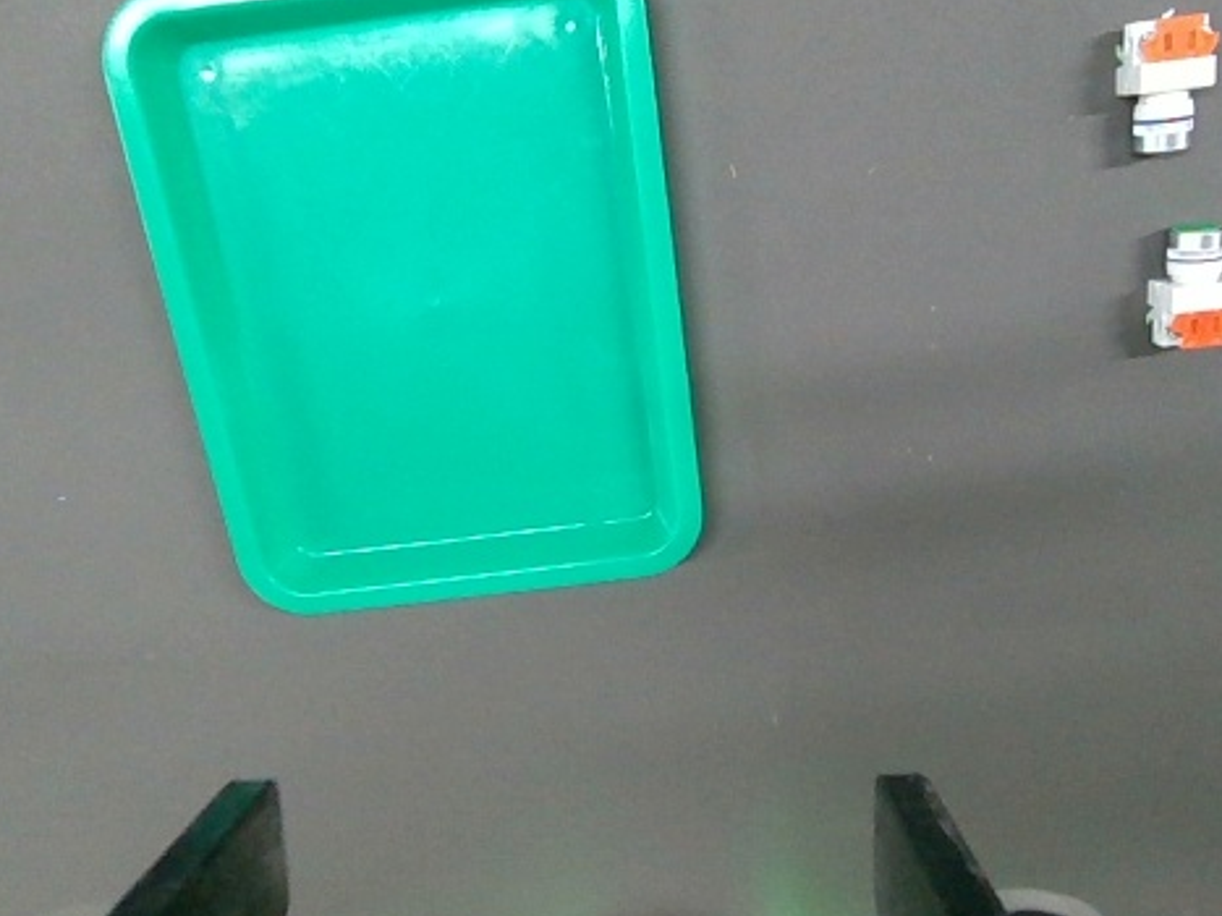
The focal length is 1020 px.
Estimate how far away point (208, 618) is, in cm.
61.5
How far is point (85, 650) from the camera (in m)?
0.621
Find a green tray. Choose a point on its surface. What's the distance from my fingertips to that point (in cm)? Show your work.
Where the fingertips would meet: pixel (582, 844), depth ≈ 16.4 cm
Green tray: pixel (396, 155), depth ≈ 52.7 cm
Ahead = object depth - fingertip depth = 52.7 - 16.4 = 36.3 cm
Right of the fingertips ≈ -12.0 cm
Down from the fingertips ≈ -22.1 cm
Straight-line distance = √(ahead² + right² + down²) = √(36.3² + (-12.0)² + (-22.1)²) = 44.2 cm
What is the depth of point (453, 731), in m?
0.641
